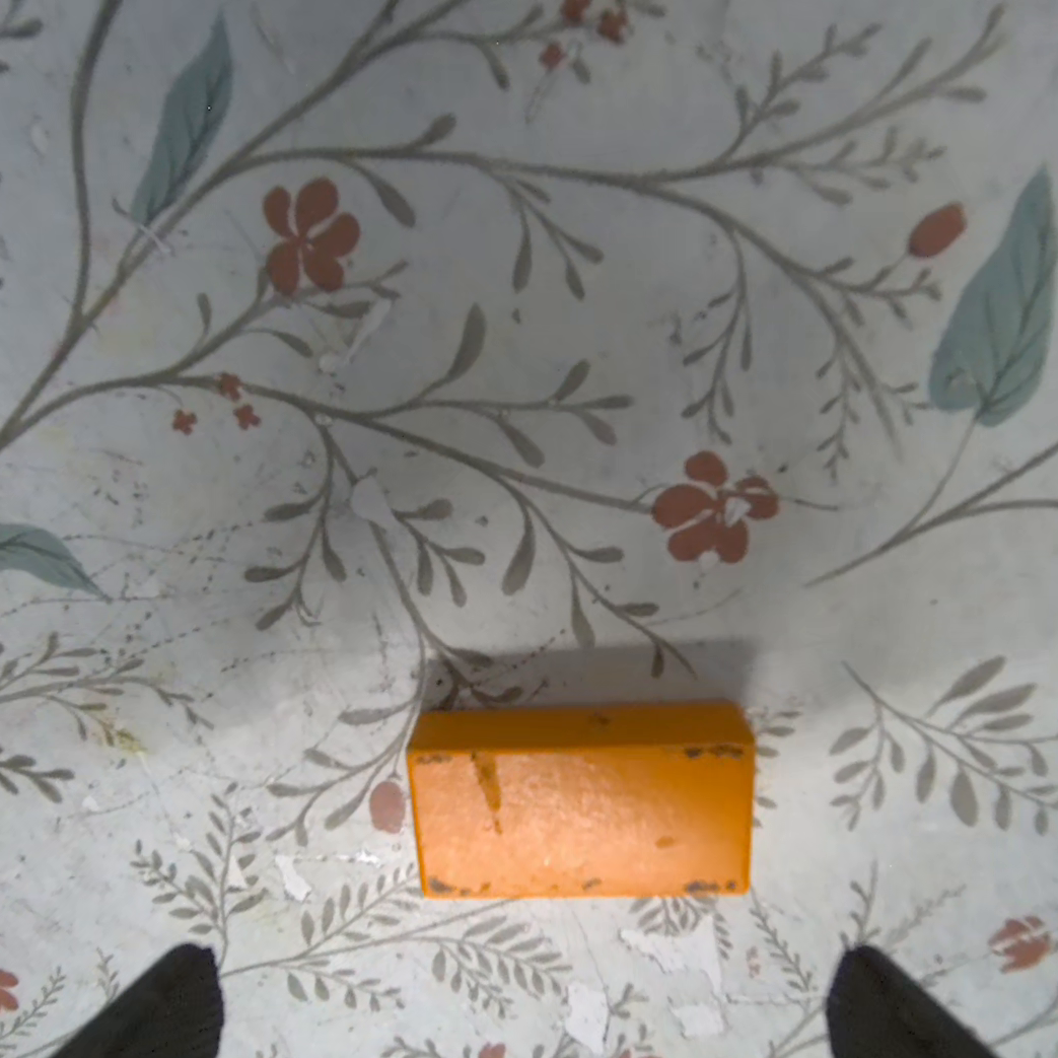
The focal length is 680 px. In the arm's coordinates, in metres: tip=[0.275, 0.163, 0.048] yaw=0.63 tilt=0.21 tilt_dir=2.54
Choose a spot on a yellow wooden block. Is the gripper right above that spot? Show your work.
Yellow wooden block: at (572, 800)
Going straight down, the gripper lands at: (530, 864)
Gap right in the picture ≈ 0.007 m
Gap up in the picture ≈ 0.012 m
Picture right, in the arm's axes = (cos(yaw), sin(yaw)) = (cos(0.63), sin(0.63)) = (0.808, 0.589)
Picture up, in the arm's axes = (-sin(yaw), cos(yaw)) = (-0.589, 0.808)
Move = gap right × picture right + gap up × picture up = 0.007 × (0.808, 0.589) + 0.012 × (-0.589, 0.808) = (-0.001, 0.014) m
Target = tip + move = (0.275, 0.163) + (-0.001, 0.014) = (0.274, 0.177) m
Distance to move = √((-0.001)² + 0.014²) = 0.014 m
Lined up (within 0.02 m)? 0.014 < 0.02, so yes
